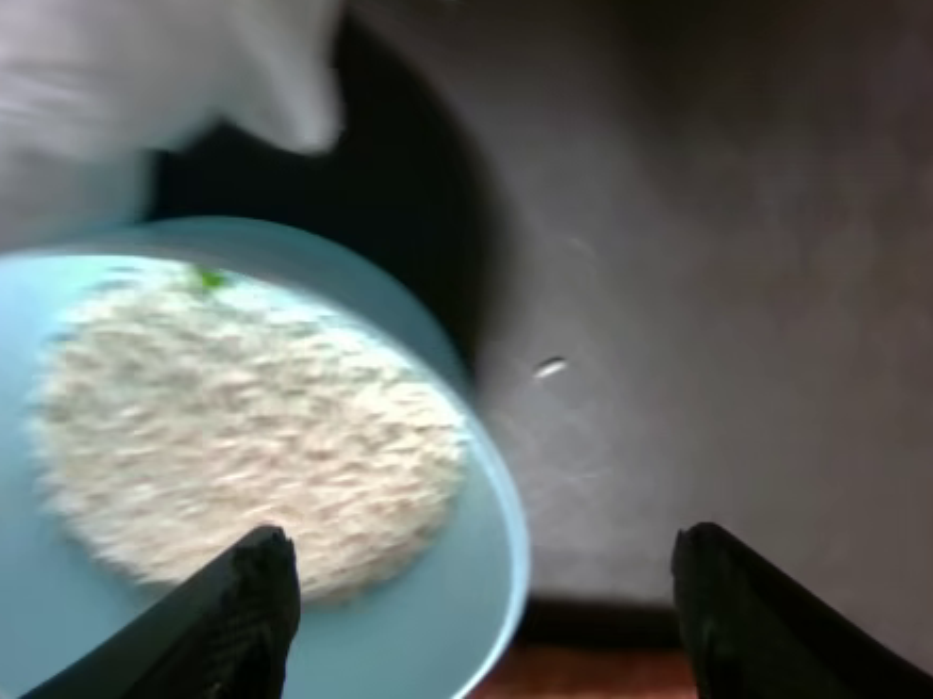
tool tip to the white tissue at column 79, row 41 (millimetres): 88
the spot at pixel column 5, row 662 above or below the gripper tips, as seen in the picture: below
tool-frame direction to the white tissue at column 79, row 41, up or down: up
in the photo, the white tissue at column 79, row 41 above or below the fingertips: above
